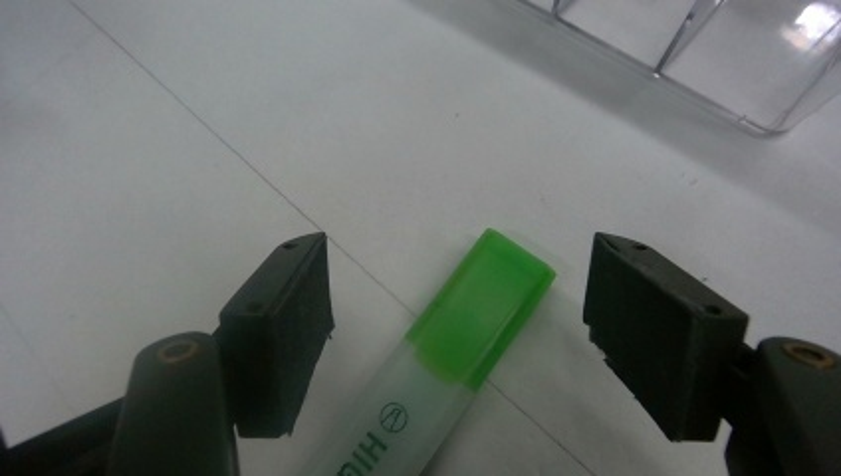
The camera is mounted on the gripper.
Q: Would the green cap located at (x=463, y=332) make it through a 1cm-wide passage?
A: No.
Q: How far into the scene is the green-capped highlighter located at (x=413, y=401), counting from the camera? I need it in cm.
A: 10.8
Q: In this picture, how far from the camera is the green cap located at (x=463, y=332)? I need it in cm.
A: 11.1
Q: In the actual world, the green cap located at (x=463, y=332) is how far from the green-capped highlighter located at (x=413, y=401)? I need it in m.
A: 0.021
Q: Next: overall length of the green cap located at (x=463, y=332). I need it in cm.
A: 4.0
